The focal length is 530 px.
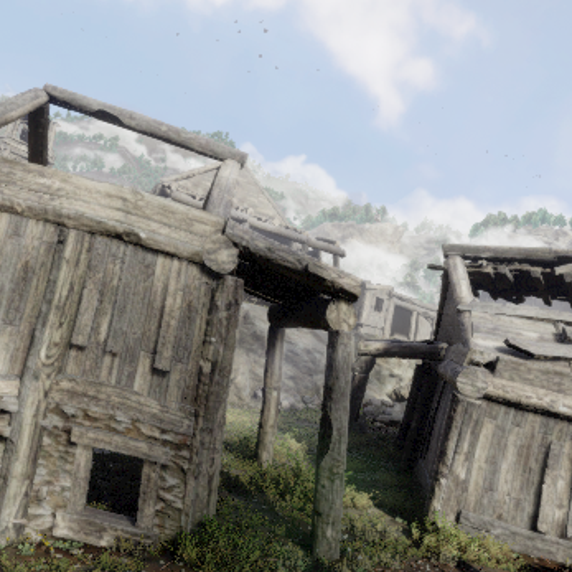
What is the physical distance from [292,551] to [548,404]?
5.30 meters

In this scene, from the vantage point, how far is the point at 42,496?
281 inches

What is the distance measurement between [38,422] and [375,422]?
18220 mm

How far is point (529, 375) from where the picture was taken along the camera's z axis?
32.7 ft

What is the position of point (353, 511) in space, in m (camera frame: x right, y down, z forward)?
(1.31, 4.39, 10.52)

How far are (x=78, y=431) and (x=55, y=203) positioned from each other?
3.26m

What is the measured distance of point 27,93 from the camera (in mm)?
11579

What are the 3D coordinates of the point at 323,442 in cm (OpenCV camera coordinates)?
(59, 243, 836)

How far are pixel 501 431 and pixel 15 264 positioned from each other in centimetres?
878

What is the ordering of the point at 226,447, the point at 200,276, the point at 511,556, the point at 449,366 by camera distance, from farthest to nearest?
the point at 226,447, the point at 449,366, the point at 511,556, the point at 200,276

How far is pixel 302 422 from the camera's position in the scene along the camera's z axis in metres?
20.7

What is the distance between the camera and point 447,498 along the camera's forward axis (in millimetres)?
9700

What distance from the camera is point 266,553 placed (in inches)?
312

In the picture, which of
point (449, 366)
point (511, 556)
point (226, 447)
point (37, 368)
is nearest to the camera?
point (37, 368)

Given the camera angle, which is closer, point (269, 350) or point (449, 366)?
point (449, 366)

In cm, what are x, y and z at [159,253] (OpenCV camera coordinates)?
(-194, -51, 802)

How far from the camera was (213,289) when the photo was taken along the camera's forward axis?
8102 mm

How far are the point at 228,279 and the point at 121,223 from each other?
5.92 feet

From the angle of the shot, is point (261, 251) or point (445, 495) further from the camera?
point (445, 495)

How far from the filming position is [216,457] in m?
7.83

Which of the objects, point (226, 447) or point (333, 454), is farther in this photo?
point (226, 447)

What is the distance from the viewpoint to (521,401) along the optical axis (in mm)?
9865

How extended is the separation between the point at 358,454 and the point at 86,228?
1159cm
